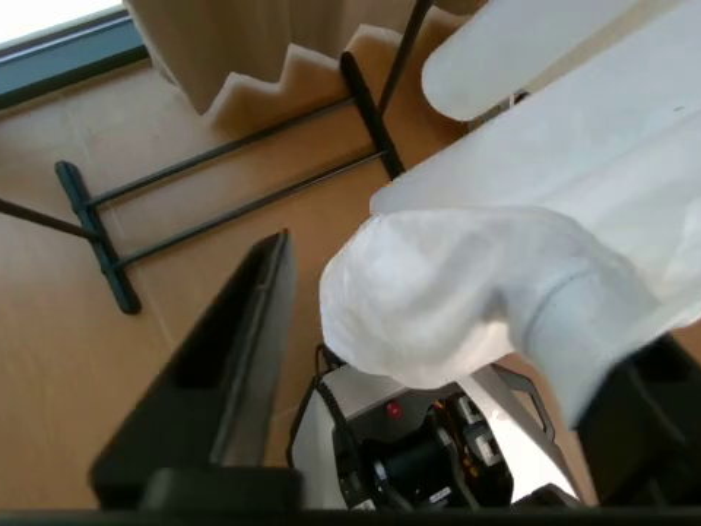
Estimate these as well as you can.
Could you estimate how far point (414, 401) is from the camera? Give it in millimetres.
Around 999 millimetres.
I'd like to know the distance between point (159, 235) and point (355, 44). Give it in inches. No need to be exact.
29 inches or so.
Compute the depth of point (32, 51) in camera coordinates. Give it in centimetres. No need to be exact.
About 117 centimetres from the camera.
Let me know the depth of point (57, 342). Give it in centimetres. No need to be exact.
Roughly 119 centimetres from the viewpoint.
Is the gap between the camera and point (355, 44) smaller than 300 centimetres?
yes
